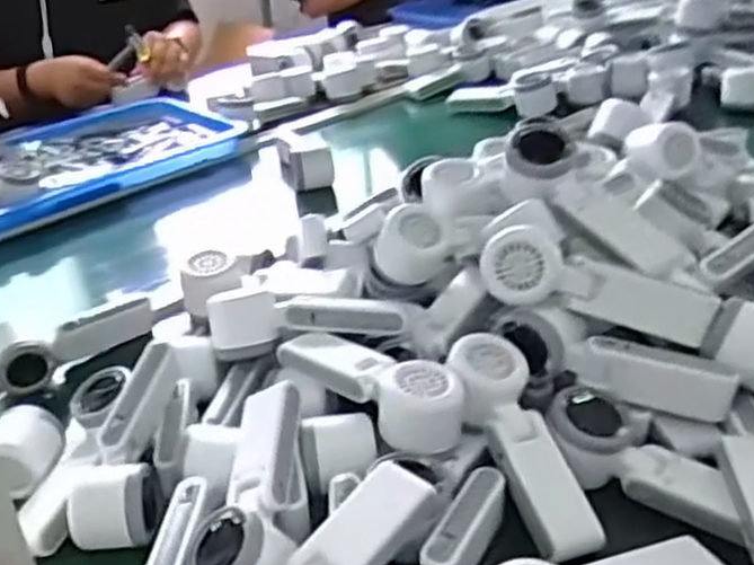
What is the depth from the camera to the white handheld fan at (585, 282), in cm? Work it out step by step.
Edges: (482, 249), (704, 337)
Physical span across the view ~ 18.2 cm
Span in pixels = sqrt((704 - 482)**2 + (337 - 249)**2) = 239 px
Focal length ~ 850 px
Depth = focal length * physical span / span in pixels = 850 * 18.2 / 239 = 64.7 cm
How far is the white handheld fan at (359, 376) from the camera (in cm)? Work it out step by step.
Edges: (278, 362), (464, 411)
Physical span across the view ~ 14.9 cm
Span in pixels = sqrt((464 - 278)**2 + (411 - 362)**2) = 192 px
Depth = focal length * physical span / span in pixels = 850 * 14.9 / 192 = 66.0 cm
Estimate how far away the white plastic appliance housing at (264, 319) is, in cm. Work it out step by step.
Edges: (209, 336), (404, 305)
Physical span across the view ~ 16.8 cm
Span in pixels = sqrt((404 - 209)**2 + (336 - 305)**2) = 197 px
Depth = focal length * physical span / span in pixels = 850 * 16.8 / 197 = 72.5 cm
